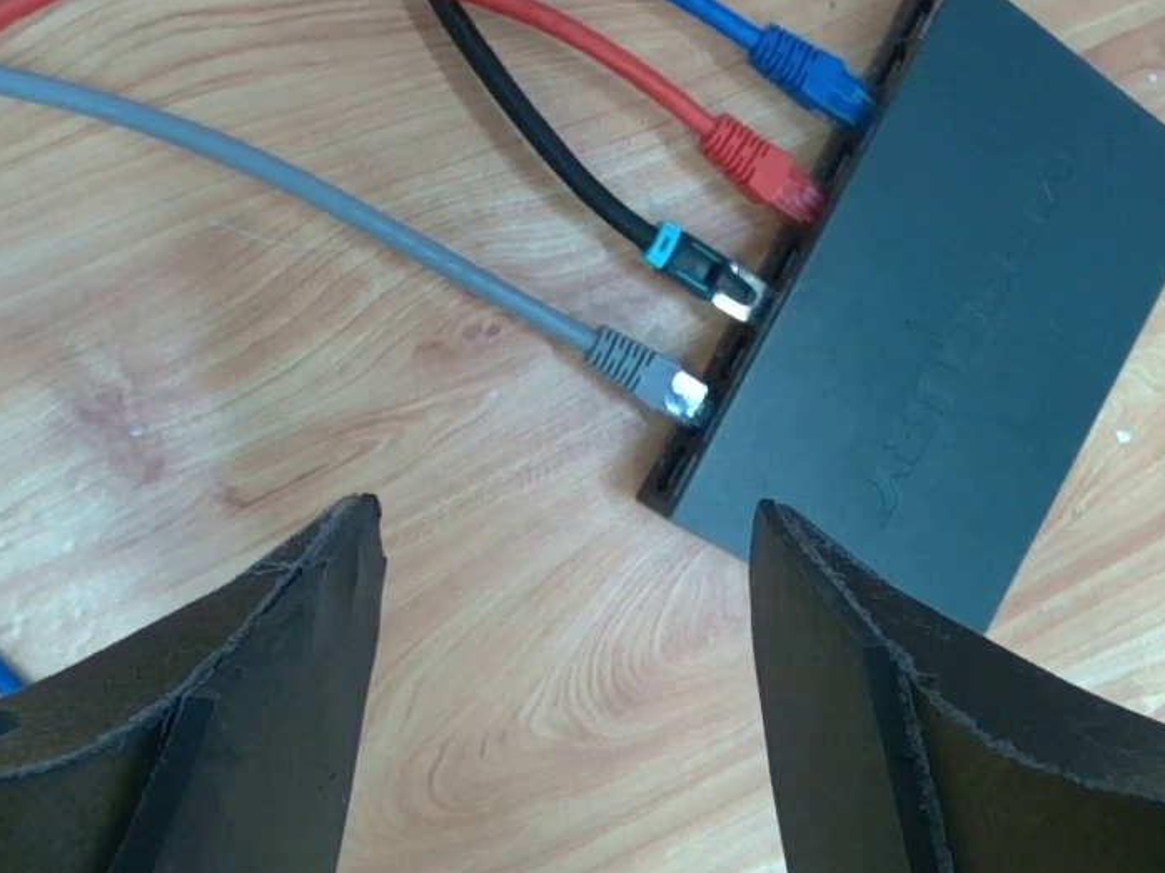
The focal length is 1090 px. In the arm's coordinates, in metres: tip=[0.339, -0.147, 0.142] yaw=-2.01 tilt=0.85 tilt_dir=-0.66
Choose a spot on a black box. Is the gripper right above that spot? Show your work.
Black box: pixel (915, 379)
Going straight down, the gripper lands at: (447, 443)
Offset right in the picture: about 0.118 m
Offset up in the picture: about 0.016 m
Picture right, in the arm's axes = (cos(yaw), sin(yaw)) = (cos(-2.01), sin(-2.01)) = (-0.425, -0.905)
Picture up, in the arm's axes = (-sin(yaw), cos(yaw)) = (0.905, -0.425)
Move = offset right * picture right + offset up * picture up = 0.118 * (-0.425, -0.905) + 0.016 * (0.905, -0.425) = (-0.036, -0.114) m
New position = tip + move = (0.339, -0.147) + (-0.036, -0.114) = (0.303, -0.261) m
Length of the move = sqrt((-0.036)^2 + (-0.114)^2) = 0.120 m
Lined up (within 0.02 m)? 0.120 >= 0.02, so no
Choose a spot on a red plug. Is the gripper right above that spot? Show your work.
Red plug: pixel (760, 166)
Going straight down, the gripper lands at: (447, 443)
Offset right in the picture: about 0.076 m
Offset up in the picture: about 0.070 m
Picture right, in the arm's axes = (cos(yaw), sin(yaw)) = (cos(-2.01), sin(-2.01)) = (-0.425, -0.905)
Picture up, in the arm's axes = (-sin(yaw), cos(yaw)) = (0.905, -0.425)
Move = offset right * picture right + offset up * picture up = 0.076 * (-0.425, -0.905) + 0.070 * (0.905, -0.425) = (0.031, -0.099) m
New position = tip + move = (0.339, -0.147) + (0.031, -0.099) = (0.370, -0.246) m
Length of the move = sqrt(0.031^2 + (-0.099)^2) = 0.104 m
Lined up (within 0.02 m)? 0.104 >= 0.02, so no
